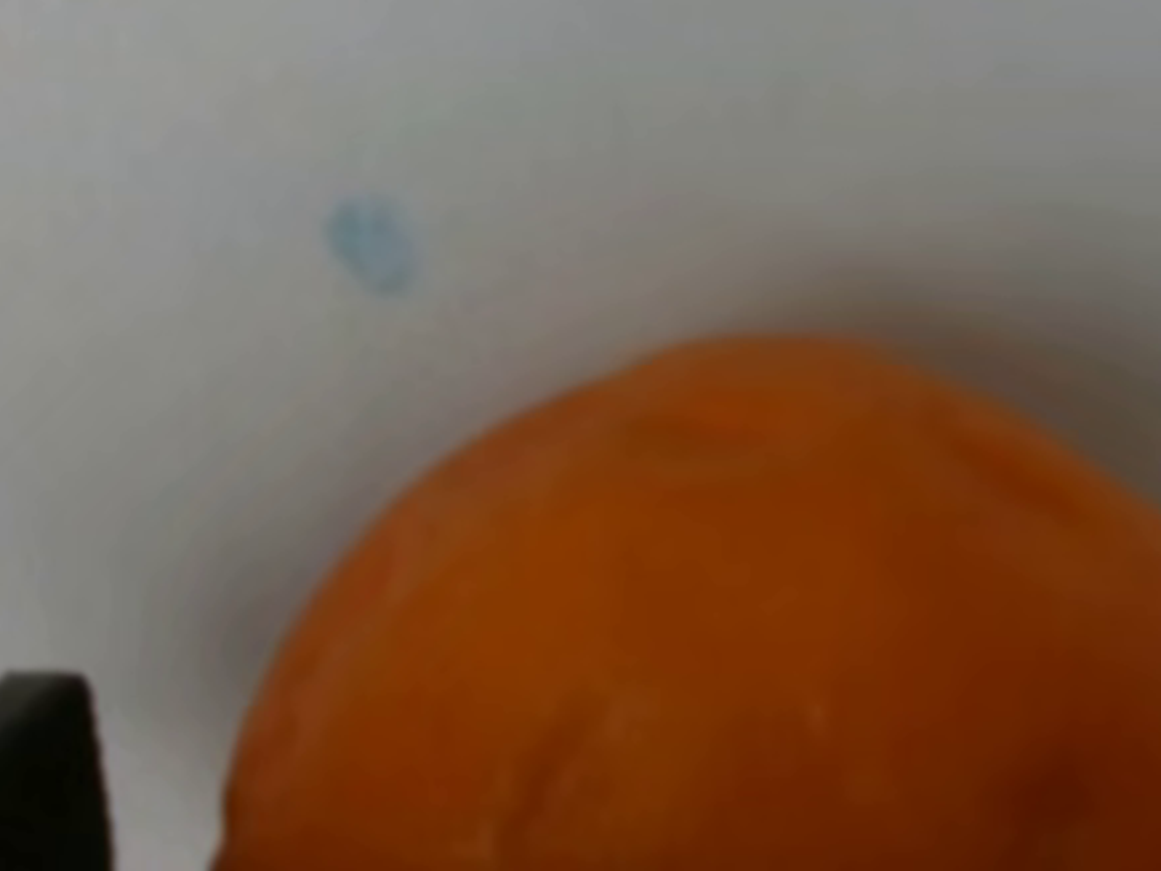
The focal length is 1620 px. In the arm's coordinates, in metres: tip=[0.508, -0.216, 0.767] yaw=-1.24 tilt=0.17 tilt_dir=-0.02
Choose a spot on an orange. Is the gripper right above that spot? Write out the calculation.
Orange: pixel (762, 653)
Going straight down, the gripper lands at: (692, 733)
Error right in the picture ≈ 0.001 m
Error up in the picture ≈ 0.016 m
Picture right, in the arm's axes = (cos(yaw), sin(yaw)) = (cos(-1.24), sin(-1.24)) = (0.325, -0.946)
Picture up, in the arm's axes = (-sin(yaw), cos(yaw)) = (0.946, 0.325)
Move = error right · picture right + error up · picture up = 0.001 · (0.325, -0.946) + 0.016 · (0.946, 0.325) = (0.015, 0.004) m
Target = tip + move = (0.508, -0.216) + (0.015, 0.004) = (0.523, -0.212) m
Distance to move = √(0.015² + 0.004²) = 0.016 m
Lined up (within 0.02 m)? 0.016 < 0.02, so yes
